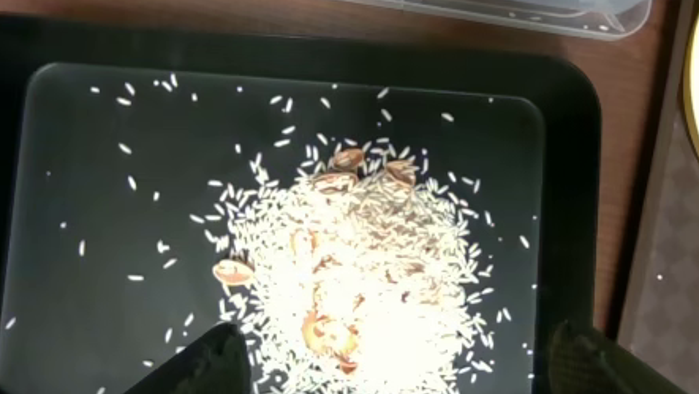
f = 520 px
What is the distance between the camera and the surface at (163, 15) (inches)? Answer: Roughly 9.8 in.
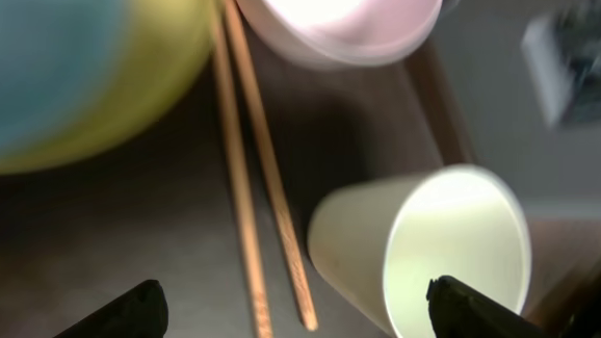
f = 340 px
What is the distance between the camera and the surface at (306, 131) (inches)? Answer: Roughly 7.7 in.
